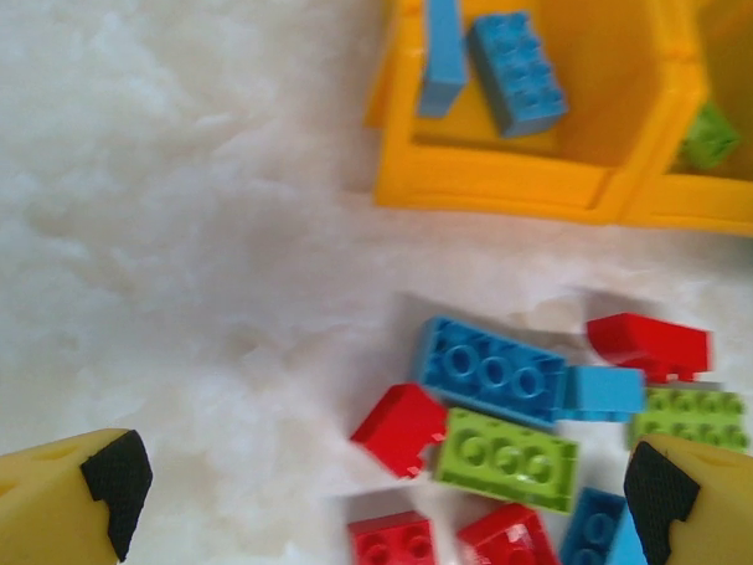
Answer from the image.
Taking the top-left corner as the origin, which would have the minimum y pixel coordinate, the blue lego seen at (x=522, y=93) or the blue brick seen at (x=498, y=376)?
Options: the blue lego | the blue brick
the blue lego
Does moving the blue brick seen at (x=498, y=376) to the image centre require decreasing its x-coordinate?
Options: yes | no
yes
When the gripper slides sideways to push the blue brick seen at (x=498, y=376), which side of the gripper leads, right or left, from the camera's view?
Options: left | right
right
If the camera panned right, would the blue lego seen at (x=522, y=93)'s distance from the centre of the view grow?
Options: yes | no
no
